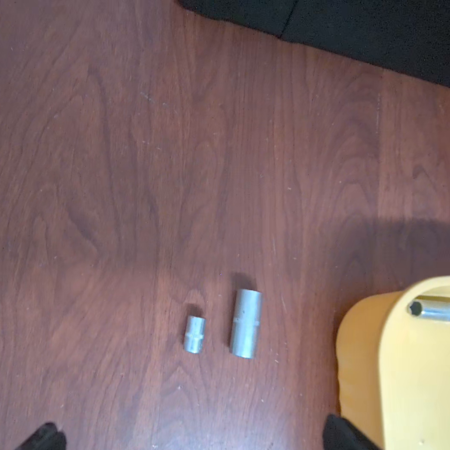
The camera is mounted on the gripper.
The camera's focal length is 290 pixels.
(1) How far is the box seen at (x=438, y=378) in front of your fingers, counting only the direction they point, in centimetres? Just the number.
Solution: 11.2
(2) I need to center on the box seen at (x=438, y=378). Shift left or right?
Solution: right
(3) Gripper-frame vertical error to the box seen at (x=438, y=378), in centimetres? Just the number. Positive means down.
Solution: 10.1
